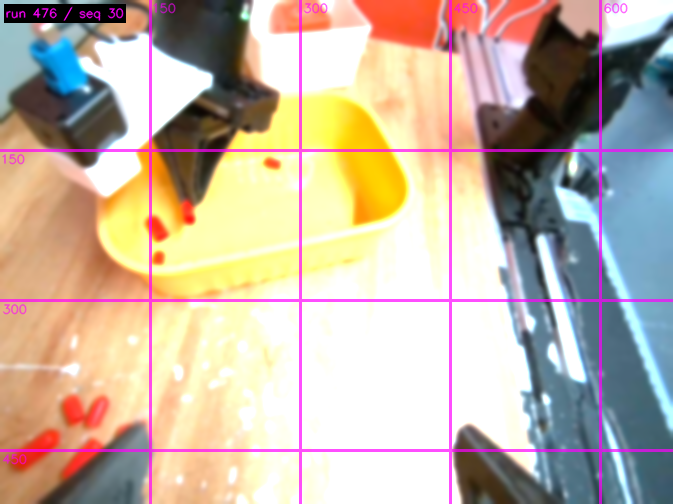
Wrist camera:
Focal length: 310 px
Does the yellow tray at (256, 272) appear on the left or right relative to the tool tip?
left
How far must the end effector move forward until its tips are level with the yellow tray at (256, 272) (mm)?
159 millimetres
